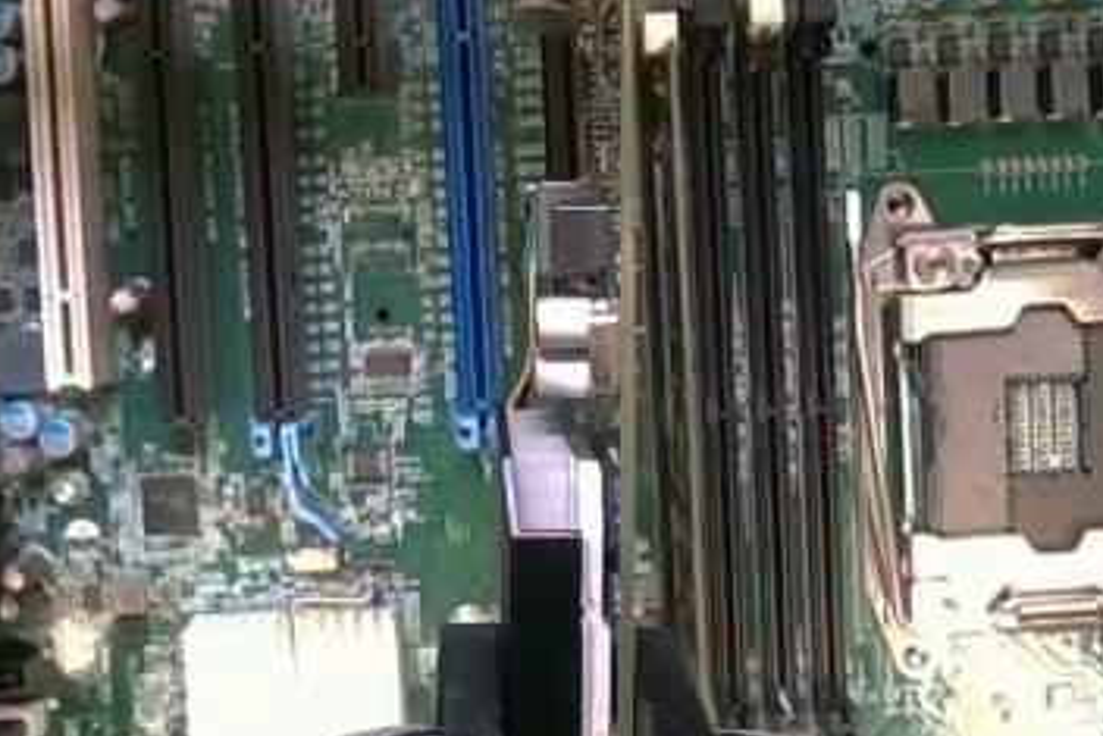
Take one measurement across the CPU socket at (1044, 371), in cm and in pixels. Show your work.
Actual size: about 8.2 cm
Edges: (1039, 228), (1053, 628)
Size in the image = sqrt((1053 - 1039)^2 + (628 - 228)^2) = 400 px
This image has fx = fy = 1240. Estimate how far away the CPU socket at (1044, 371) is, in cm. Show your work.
Distance = focal length * actual size / size in the image = 1240 * 8.2 / 400 = 25.4 cm
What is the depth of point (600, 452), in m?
0.156
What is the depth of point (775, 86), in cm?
24.7
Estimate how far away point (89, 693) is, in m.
0.261
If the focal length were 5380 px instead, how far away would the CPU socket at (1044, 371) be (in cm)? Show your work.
Distance = focal length * actual size / size in the image = 5380 * 8.2 / 400 = 110.3 cm
